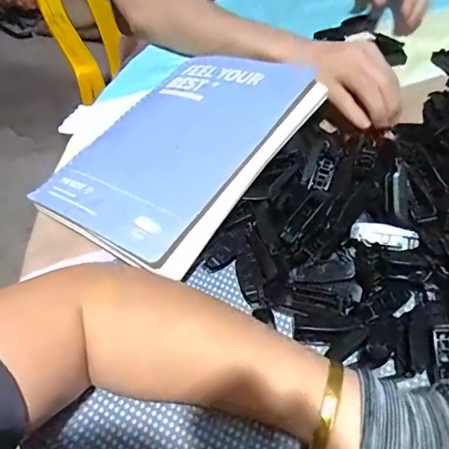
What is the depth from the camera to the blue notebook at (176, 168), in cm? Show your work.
Opposite edges: (283, 63), (126, 262)
Actual span parallel to the image plane: about 23.3 cm
Apparent span = sqrt((283 - 126)^2 + (262 - 63)^2) = 253 px
Focal length: about 450 px
Depth = focal length * actual span / apparent span = 450 * 23.3 / 253 = 41.4 cm
